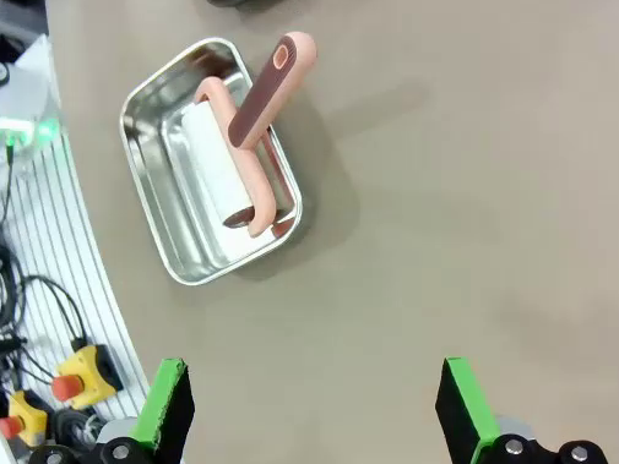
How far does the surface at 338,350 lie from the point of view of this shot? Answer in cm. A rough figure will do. 35
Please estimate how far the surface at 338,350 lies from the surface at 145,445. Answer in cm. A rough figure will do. 27
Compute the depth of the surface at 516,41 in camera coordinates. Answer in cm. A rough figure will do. 31
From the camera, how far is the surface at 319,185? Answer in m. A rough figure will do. 0.36
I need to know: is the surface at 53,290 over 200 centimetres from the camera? no
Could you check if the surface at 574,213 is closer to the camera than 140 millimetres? no
